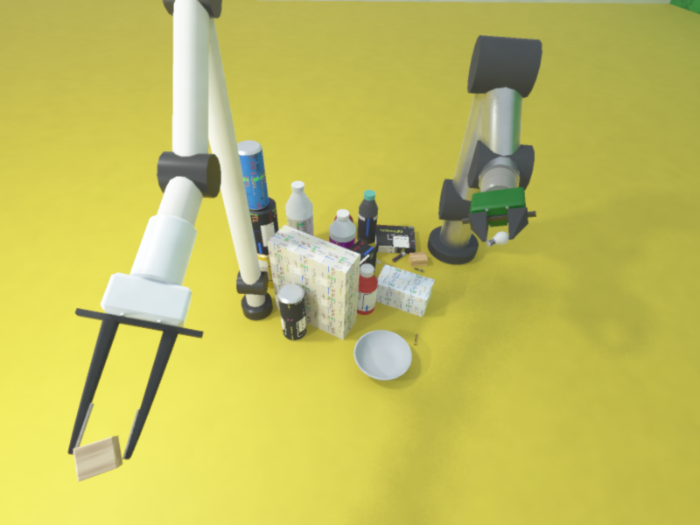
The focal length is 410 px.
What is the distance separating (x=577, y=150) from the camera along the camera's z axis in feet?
5.14

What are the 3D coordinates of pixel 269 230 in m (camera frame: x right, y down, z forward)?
(-0.176, -0.069, 0.885)

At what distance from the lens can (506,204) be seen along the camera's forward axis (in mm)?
715

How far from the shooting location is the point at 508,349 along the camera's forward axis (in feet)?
2.95

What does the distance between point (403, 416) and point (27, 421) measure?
2.293ft

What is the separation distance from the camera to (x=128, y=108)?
1.70m

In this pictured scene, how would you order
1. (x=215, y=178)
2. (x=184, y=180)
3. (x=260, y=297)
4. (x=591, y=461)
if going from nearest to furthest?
(x=184, y=180) < (x=215, y=178) < (x=591, y=461) < (x=260, y=297)

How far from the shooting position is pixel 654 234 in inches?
47.71

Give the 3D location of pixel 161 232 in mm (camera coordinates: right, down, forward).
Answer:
(-201, -32, 434)

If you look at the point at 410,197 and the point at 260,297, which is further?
the point at 410,197

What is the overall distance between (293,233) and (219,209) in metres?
0.49

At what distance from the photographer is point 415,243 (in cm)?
111.0

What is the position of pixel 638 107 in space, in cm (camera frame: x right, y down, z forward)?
(133.7, -72.0, 188.9)

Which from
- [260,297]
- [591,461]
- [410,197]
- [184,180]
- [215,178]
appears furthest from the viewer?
[410,197]

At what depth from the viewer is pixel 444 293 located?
3.325 feet

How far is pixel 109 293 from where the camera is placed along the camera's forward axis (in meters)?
0.40

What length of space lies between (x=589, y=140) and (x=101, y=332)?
71.32 inches

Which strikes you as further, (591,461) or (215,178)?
(591,461)

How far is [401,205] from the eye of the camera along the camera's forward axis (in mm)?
1275

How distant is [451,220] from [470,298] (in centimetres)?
20.1

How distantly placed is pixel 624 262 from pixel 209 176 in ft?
3.68

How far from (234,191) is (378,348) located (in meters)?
0.45

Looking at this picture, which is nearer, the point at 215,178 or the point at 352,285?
the point at 215,178
